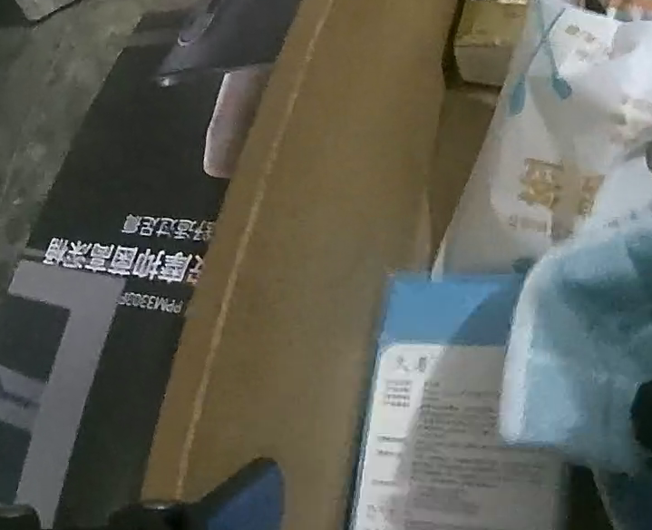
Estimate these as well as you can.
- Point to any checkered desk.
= No checkered desk in view
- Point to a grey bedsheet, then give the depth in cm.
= Not visible
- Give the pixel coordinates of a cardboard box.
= (308, 200)
